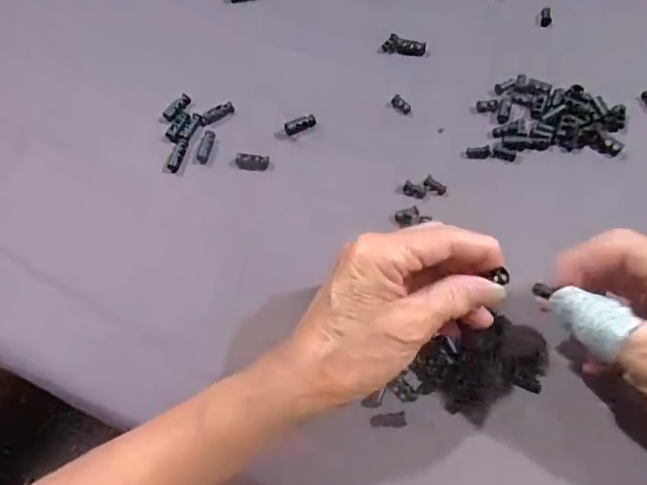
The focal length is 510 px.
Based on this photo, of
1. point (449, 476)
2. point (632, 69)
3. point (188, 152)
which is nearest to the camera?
point (449, 476)

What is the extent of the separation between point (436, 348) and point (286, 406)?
111 mm

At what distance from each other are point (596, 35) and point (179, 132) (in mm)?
417

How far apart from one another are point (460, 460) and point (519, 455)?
0.111 ft

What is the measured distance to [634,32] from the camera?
48.7 centimetres

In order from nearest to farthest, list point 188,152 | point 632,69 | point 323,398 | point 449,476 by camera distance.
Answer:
point 323,398, point 449,476, point 188,152, point 632,69

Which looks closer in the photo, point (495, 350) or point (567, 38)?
point (495, 350)

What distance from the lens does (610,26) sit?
49.9 centimetres

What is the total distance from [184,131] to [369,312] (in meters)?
0.23

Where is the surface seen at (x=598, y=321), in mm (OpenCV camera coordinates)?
(130, 37, 240)

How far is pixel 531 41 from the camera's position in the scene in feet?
1.72

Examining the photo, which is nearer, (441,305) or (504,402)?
(441,305)

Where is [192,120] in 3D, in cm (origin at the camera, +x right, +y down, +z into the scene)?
(-10.3, -9.6, 39.9)

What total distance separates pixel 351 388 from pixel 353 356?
0.01 m

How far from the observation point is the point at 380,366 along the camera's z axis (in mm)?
243

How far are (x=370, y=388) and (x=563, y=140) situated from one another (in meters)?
0.25

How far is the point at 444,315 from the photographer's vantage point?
10.18 inches

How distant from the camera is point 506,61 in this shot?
1.756 ft

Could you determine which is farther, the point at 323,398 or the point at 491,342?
the point at 491,342

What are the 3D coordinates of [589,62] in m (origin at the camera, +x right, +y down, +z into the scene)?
(0.266, -0.180, 0.510)

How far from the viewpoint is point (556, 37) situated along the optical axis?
0.52 meters

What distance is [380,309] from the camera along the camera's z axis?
245mm

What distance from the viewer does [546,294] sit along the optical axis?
10.61 inches
